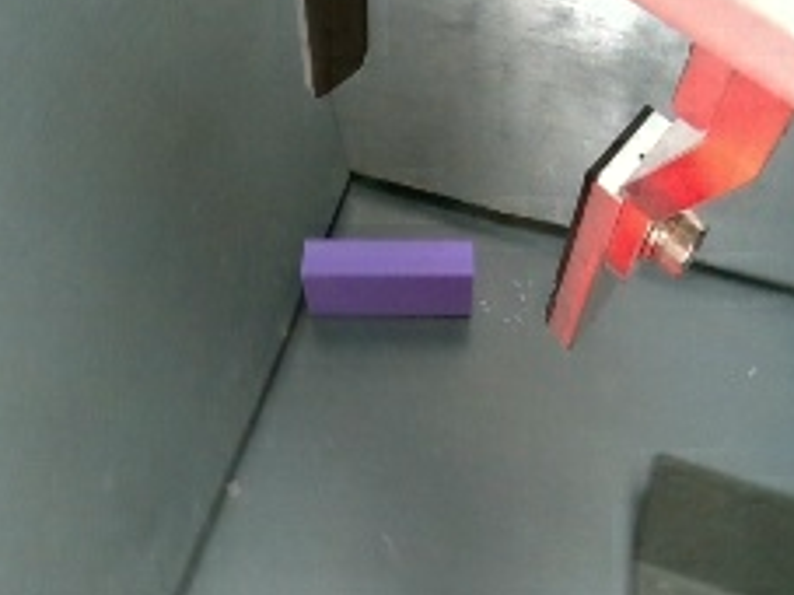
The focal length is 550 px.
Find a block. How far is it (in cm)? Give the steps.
Location: (344, 278)
Edge pixels: (302, 278), (473, 278)
Apparent size = 473 - 302 = 171 px
True size ~ 9.9 cm
Distance from the camera = focal length * true size / apparent size = 550 * 9.9 / 171 = 31.8 cm
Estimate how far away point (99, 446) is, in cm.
24.8
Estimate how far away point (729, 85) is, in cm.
9.2
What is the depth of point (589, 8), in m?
0.339
